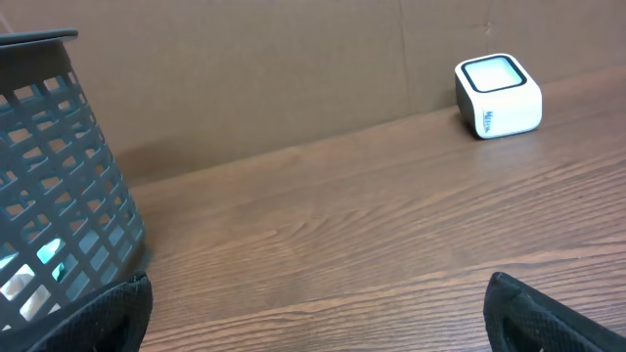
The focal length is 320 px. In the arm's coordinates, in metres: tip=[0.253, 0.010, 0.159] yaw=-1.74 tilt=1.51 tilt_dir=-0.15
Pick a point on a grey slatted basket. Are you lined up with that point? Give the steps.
Grey slatted basket: at (59, 186)
Where the gripper would land, going straight down: below the picture
Error right in the picture ≈ -0.241 m
Error up in the picture ≈ 0.175 m
Picture right, in the arm's axes = (cos(yaw), sin(yaw)) = (cos(-1.74), sin(-1.74)) = (-0.168, -0.986)
Picture up, in the arm's axes = (-sin(yaw), cos(yaw)) = (0.986, -0.168)
Move = error right · picture right + error up · picture up = -0.241 · (-0.168, -0.986) + 0.175 · (0.986, -0.168) = (0.213, 0.208) m
New position = tip + move = (0.253, 0.010) + (0.213, 0.208) = (0.466, 0.218) m
Distance to move = √(0.213² + 0.208²) = 0.298 m
Lined up (within 0.02 m)? 0.298 ≥ 0.02, so no
